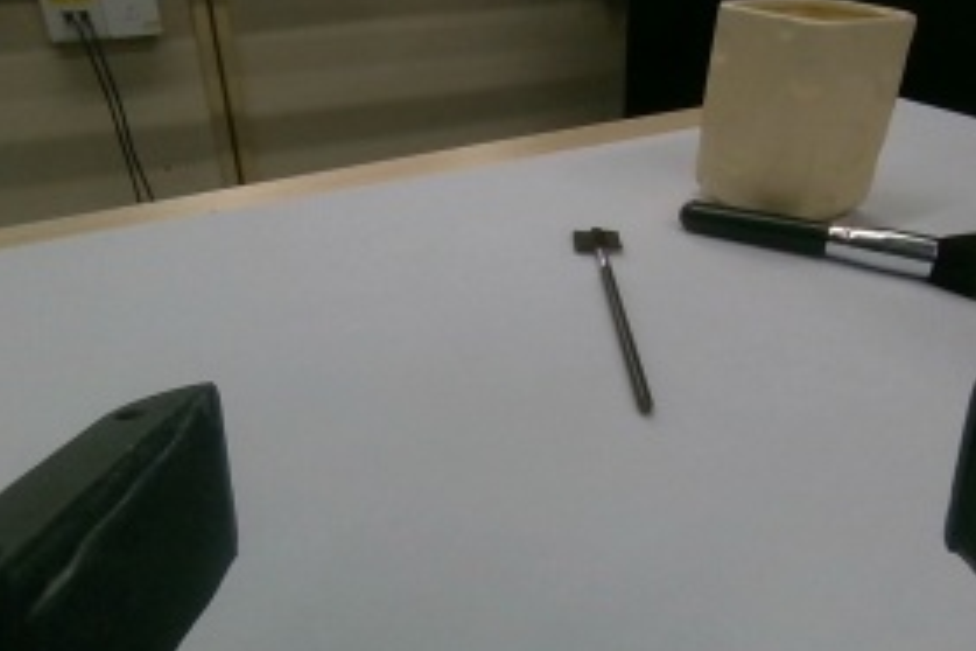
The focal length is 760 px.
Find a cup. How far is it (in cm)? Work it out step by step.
Pixel: (806, 50)
Edge pixels: (708, 88), (887, 120)
Span in the image = √((887 - 708)² + (120 - 88)²) = 182 px
Real span ≈ 9.6 cm
Distance from the camera = focal length × real span / span in the image = 760 × 9.6 / 182 = 40.1 cm
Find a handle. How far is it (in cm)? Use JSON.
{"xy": [785, 232], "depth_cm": 39.5}
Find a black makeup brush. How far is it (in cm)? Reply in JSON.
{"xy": [970, 264], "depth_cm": 35.6}
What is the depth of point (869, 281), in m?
0.374
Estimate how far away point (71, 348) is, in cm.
30.8
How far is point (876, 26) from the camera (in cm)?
37.1
